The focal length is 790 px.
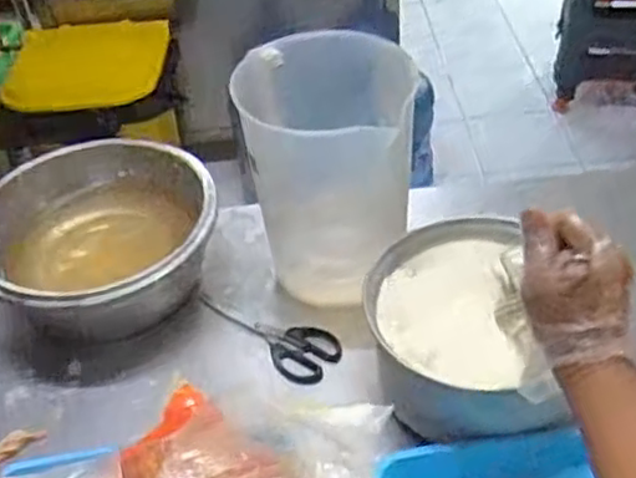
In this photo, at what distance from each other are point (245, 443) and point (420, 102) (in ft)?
4.85

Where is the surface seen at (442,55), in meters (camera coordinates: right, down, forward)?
(0.444, -0.654, 2.838)

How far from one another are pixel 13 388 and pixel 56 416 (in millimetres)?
80

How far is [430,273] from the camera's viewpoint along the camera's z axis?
2.703 feet

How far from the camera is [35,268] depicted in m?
0.95

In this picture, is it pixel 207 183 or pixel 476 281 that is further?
pixel 207 183

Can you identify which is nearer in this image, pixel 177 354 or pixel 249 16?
pixel 177 354

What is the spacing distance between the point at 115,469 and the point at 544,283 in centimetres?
37.3

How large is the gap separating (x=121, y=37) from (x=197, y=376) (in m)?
1.32

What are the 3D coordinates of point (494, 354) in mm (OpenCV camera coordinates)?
(168, 109, 757)

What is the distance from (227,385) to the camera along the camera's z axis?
87.0cm

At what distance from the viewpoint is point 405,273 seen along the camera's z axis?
0.82 meters

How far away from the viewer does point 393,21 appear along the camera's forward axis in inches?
83.59

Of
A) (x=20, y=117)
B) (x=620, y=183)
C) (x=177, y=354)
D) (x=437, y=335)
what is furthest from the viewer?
(x=20, y=117)

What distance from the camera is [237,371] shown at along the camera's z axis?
883 millimetres

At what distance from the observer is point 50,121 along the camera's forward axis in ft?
6.53

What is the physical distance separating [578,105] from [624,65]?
0.18m

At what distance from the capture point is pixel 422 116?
208.5 centimetres

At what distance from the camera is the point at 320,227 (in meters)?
0.94

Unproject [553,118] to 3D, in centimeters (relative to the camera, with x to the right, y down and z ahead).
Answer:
(76.1, -38.8, 257.9)

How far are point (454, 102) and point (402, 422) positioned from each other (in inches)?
83.05

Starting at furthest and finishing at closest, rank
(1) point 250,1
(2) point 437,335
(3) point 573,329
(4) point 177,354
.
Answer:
(1) point 250,1 > (4) point 177,354 > (2) point 437,335 > (3) point 573,329

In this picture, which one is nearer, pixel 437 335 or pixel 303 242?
pixel 437 335
